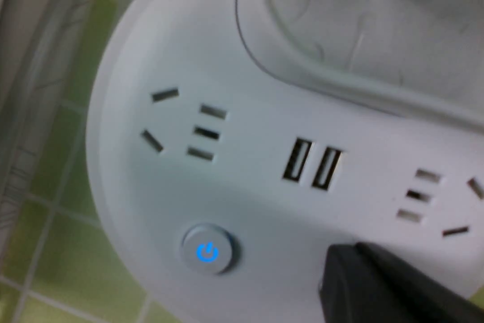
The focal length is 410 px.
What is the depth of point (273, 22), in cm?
10.4
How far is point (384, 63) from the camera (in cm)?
10.7
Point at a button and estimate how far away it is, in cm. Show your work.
Position in the image: (206, 245)
Opposite edges: (181, 249), (232, 249)
Size in the image = 232 − 181 = 51 px
Physical size ≈ 1.5 cm
Distance = focal length × physical size / size in the image = 410 × 1.5 / 51 = 12.1 cm
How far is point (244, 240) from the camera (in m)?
0.12
